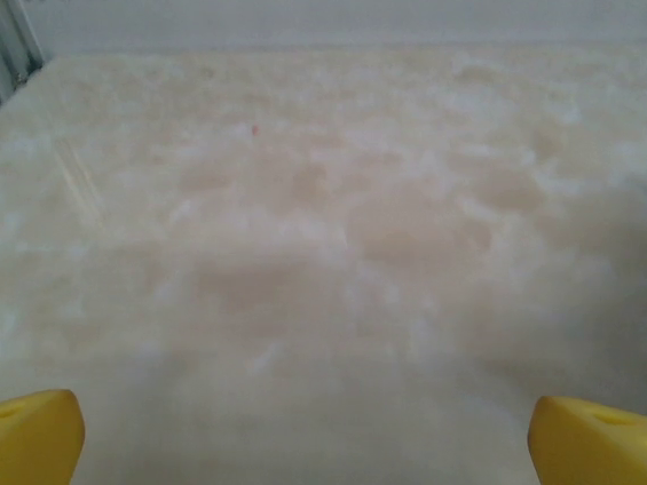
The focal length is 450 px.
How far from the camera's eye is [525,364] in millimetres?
174

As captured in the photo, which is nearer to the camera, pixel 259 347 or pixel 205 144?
pixel 259 347

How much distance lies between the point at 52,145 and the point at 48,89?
0.09 m

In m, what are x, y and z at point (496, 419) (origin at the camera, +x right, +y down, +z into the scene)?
(0.061, 0.062, 0.159)

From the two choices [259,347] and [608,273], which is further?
[608,273]

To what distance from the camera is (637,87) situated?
0.34 metres

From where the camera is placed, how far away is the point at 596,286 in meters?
0.20

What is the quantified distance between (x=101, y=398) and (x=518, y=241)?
7.75 inches

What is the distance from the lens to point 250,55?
1.286 ft

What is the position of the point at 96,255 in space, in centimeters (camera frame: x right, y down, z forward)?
(-11.4, 0.7, 22.0)

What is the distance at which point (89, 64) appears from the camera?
0.39m

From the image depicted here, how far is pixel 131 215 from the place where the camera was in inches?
9.48

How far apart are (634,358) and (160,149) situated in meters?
0.27

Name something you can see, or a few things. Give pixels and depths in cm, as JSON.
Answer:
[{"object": "marbled worktop", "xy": [309, 204], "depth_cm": 24.6}]

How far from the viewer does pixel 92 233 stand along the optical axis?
0.23 metres

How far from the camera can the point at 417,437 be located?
15.4 cm

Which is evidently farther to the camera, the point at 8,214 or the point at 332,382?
the point at 8,214

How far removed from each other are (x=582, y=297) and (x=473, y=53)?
26.0 centimetres
